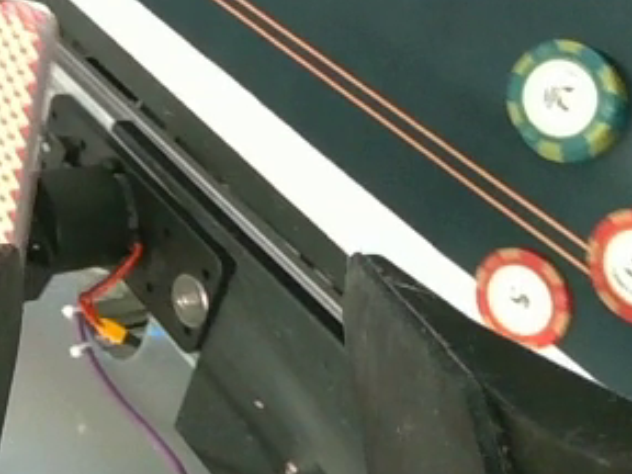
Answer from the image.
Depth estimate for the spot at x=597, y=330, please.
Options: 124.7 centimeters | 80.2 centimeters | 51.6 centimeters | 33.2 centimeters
33.2 centimeters
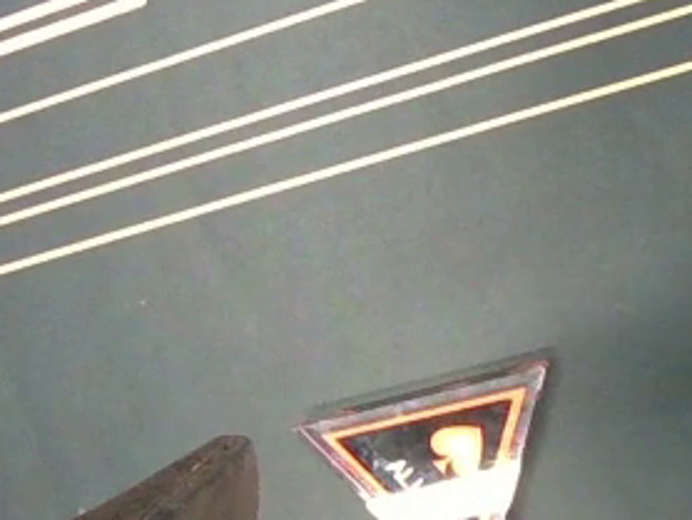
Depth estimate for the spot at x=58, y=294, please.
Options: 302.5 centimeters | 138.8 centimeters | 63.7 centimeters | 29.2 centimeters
29.2 centimeters
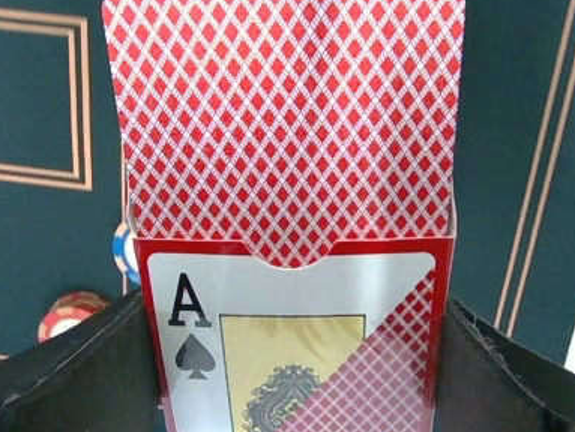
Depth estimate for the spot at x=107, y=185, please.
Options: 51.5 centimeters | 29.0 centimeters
29.0 centimeters
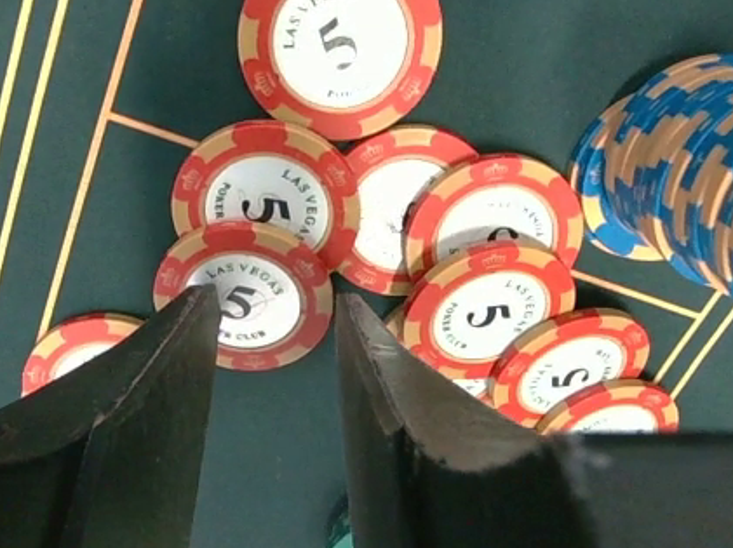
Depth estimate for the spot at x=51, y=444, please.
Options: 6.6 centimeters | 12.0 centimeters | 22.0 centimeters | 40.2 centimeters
6.6 centimeters
